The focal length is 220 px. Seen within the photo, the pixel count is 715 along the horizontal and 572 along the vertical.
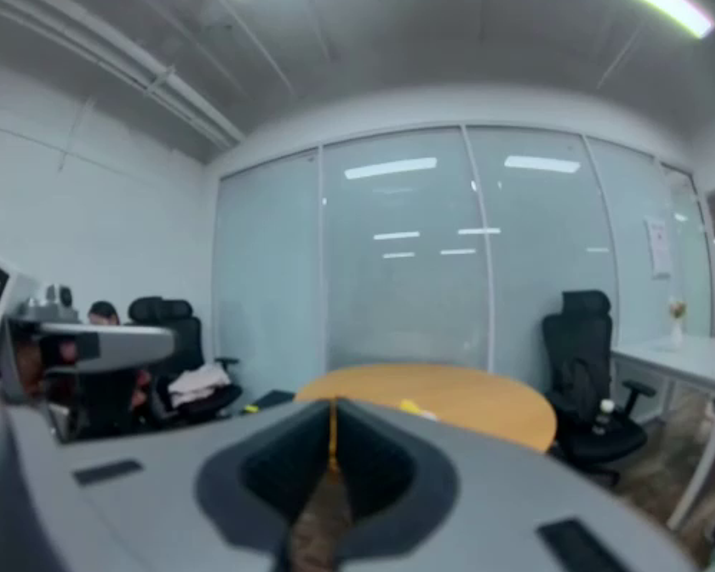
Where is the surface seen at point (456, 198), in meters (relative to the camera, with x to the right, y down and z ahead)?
(0.644, -0.563, 1.312)

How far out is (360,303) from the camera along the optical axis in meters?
1.403

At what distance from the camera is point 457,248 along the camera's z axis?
4.244 feet

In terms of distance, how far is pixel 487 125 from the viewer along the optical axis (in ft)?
4.165

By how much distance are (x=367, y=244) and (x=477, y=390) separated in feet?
3.398

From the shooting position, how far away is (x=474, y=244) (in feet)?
4.173

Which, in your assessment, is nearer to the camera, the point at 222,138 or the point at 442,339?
the point at 442,339

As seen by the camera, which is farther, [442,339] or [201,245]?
[201,245]

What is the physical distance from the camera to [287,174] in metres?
1.595

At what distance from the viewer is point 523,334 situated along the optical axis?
1160 mm

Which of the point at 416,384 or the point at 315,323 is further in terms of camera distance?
the point at 315,323

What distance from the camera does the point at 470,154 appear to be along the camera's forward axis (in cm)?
130.0

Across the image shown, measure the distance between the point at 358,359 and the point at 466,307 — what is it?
0.749 metres

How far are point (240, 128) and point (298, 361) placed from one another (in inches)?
92.93

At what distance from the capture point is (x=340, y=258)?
4.762 feet

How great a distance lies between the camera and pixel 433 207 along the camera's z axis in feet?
4.406

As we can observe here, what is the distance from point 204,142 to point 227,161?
54.2 cm

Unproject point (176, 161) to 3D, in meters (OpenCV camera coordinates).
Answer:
(-1.703, -1.248, 1.512)

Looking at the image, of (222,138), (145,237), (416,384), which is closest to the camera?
(416,384)

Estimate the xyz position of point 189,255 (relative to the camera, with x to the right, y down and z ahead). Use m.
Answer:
(-1.550, -0.300, 1.658)

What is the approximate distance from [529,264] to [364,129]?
1.481 m

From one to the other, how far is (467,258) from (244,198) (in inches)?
71.35

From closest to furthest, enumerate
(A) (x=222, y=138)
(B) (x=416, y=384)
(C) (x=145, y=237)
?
1. (B) (x=416, y=384)
2. (C) (x=145, y=237)
3. (A) (x=222, y=138)
